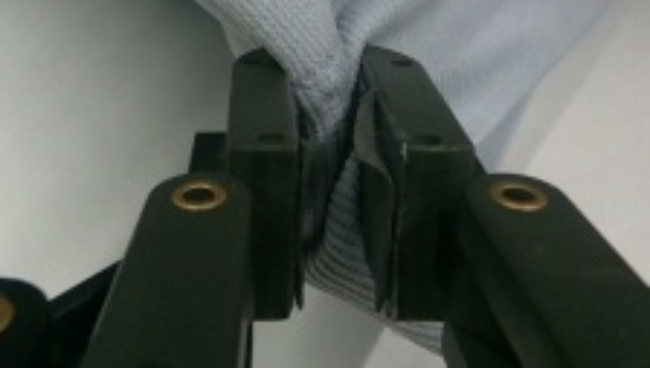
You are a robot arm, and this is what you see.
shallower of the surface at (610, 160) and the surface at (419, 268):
the surface at (419, 268)
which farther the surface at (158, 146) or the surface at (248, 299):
the surface at (158, 146)
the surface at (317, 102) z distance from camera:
4.0 inches
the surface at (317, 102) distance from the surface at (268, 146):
0.9 inches
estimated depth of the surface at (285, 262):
3.3 inches
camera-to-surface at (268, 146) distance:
3.2 inches
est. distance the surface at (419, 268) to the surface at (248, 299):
1.1 inches
